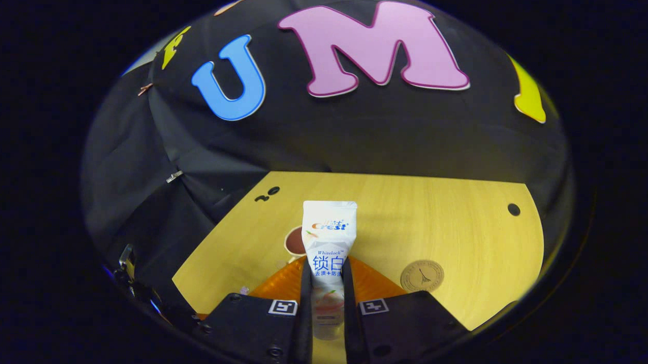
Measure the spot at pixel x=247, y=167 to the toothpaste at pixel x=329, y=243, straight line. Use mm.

747 mm

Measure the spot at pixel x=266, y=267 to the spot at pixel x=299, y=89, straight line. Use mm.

520 mm

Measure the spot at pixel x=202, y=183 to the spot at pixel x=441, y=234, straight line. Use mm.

1106 mm

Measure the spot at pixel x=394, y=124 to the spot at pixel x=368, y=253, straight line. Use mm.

356 mm

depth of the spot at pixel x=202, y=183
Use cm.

78.2 cm

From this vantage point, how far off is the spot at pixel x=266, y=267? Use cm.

35.0 cm

